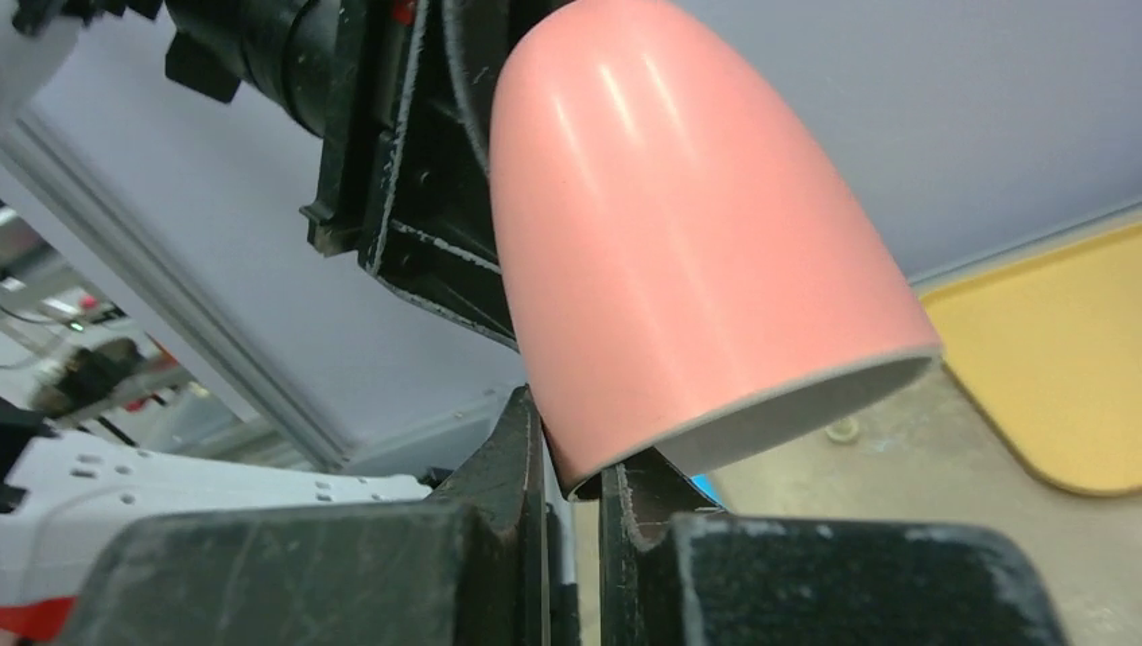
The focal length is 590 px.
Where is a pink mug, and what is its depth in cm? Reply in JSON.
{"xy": [719, 319], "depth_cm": 9.3}
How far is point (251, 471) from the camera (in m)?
0.307
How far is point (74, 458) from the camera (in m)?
0.263
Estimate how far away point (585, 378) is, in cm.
10.2
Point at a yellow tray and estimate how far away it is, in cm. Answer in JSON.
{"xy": [1036, 322], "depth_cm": 46.5}
